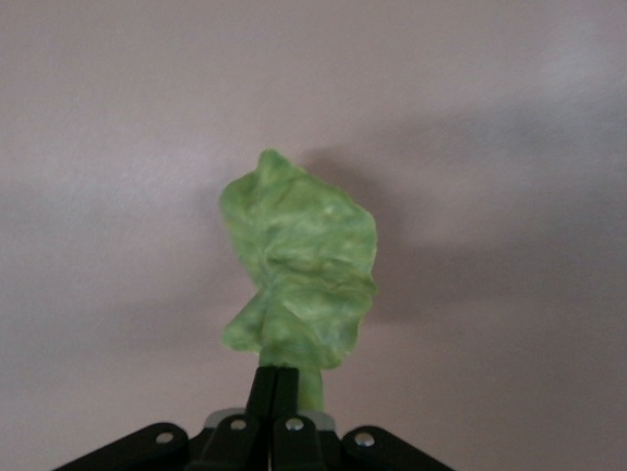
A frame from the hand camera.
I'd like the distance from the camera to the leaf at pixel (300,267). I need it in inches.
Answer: approx. 7.0in
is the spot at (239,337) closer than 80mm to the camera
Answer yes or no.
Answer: no
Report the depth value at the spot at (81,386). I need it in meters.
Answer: approx. 0.309m
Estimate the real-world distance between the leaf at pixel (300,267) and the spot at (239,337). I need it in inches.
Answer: approx. 1.5in
